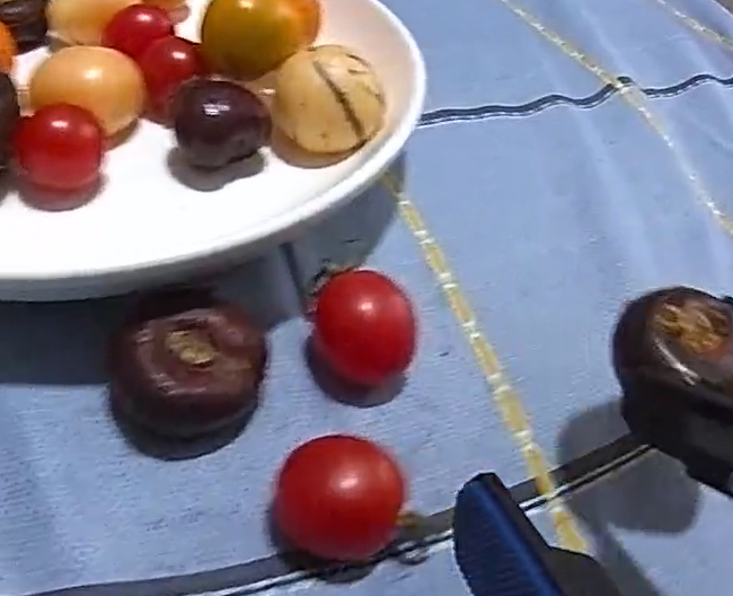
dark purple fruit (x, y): column 190, row 369
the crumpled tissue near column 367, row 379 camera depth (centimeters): crumpled tissue not visible
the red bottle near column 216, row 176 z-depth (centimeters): no red bottle in this image
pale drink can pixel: can't see any pale drink can
